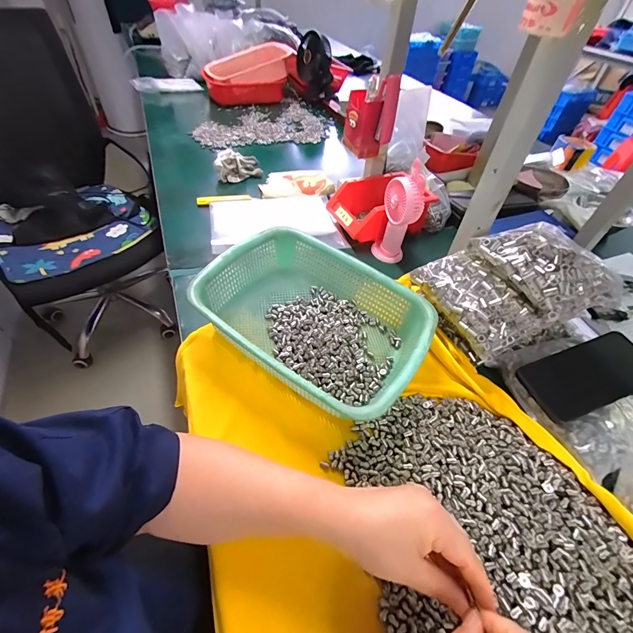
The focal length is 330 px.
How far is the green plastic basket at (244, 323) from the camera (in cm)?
45.1
